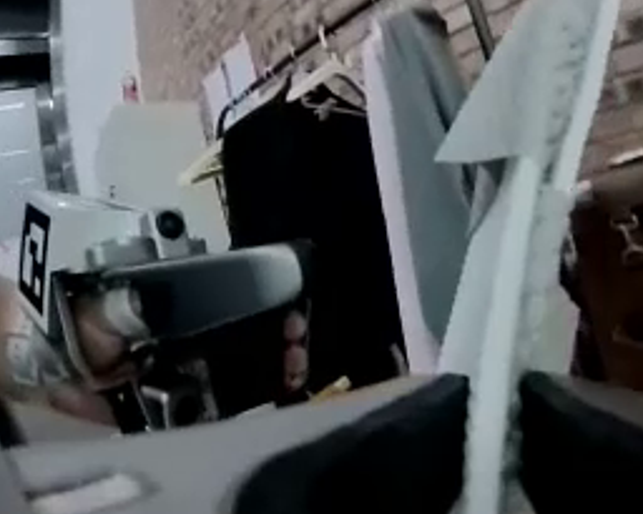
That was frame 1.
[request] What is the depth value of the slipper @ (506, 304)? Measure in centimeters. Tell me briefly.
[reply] Close to 9.3cm.
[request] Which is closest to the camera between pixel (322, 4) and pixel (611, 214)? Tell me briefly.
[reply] Pixel (611, 214), by the look of it.
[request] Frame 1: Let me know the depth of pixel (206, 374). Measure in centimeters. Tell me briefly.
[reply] 20.0cm from the camera.
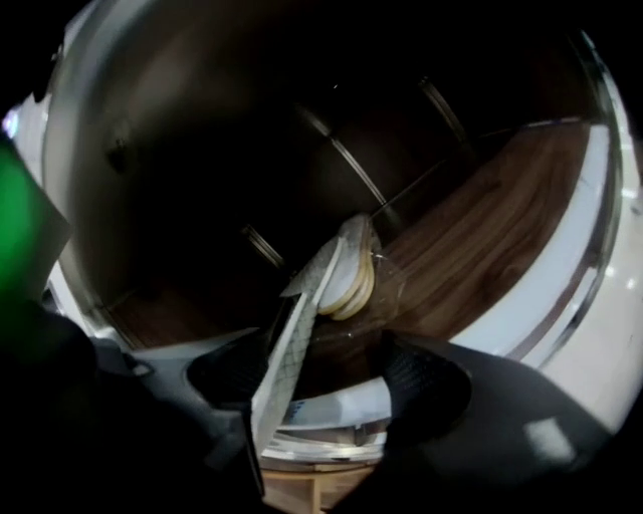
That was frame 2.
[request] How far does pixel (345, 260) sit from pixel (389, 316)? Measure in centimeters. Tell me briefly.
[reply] About 6.9cm apart.
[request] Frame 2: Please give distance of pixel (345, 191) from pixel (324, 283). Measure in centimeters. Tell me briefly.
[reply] Looks like 30.7cm.
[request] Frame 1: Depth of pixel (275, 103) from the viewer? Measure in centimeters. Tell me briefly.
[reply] Depth: 83.0cm.
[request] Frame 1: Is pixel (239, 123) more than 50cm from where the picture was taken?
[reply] yes
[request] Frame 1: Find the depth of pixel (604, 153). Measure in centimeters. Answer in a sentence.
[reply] That's 60.8cm.
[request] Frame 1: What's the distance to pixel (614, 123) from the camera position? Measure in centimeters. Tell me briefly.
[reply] Depth: 57.1cm.
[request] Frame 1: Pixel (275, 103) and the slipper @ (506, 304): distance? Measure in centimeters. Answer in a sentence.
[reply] I'd say 82.7cm.
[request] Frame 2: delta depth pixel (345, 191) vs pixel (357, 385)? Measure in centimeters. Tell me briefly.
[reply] Around 28.7cm deeper.
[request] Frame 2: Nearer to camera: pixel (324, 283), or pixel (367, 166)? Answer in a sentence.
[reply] Pixel (324, 283) is the nearer one.
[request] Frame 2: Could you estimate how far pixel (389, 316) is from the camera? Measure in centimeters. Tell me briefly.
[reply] Roughly 11.9cm from the viewpoint.
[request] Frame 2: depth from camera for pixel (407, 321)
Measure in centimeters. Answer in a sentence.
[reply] The camera is 10.1cm from pixel (407, 321).
